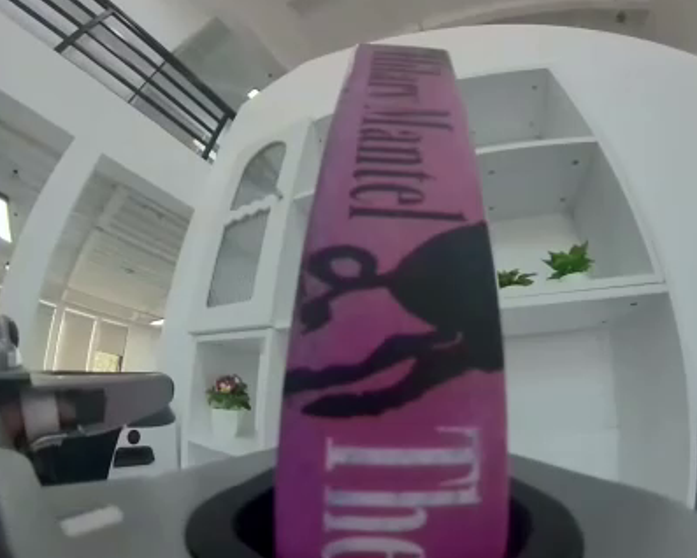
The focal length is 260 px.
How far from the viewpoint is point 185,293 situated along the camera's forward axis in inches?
57.55

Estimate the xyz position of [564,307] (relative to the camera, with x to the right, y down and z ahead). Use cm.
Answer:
(32.8, 3.7, 32.5)

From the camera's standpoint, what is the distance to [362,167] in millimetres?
85

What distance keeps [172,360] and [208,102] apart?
2471mm

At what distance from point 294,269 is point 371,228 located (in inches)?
21.70

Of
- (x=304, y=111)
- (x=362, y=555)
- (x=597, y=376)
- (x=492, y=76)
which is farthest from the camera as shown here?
(x=304, y=111)

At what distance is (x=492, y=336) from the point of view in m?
0.057

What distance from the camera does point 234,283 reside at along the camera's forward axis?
2.050ft

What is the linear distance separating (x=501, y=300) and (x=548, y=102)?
624 millimetres

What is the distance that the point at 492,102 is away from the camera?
0.604 m

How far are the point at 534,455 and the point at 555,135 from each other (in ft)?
2.605

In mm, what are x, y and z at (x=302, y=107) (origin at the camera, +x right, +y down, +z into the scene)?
(-322, -1126, 1635)

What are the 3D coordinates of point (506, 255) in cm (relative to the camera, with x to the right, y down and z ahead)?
(38.8, -6.7, 59.0)

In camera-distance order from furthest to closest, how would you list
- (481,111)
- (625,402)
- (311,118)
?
(311,118)
(481,111)
(625,402)

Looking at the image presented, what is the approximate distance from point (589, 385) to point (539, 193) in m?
0.450

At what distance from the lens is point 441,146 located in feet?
0.284

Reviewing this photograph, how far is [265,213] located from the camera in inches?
26.11

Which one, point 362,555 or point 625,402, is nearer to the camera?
point 362,555

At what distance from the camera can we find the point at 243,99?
3865 millimetres

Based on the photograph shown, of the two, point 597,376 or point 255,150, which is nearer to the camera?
point 597,376

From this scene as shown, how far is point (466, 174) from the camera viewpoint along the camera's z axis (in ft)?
0.263

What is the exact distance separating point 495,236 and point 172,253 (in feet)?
10.411

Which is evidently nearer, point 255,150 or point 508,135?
point 508,135
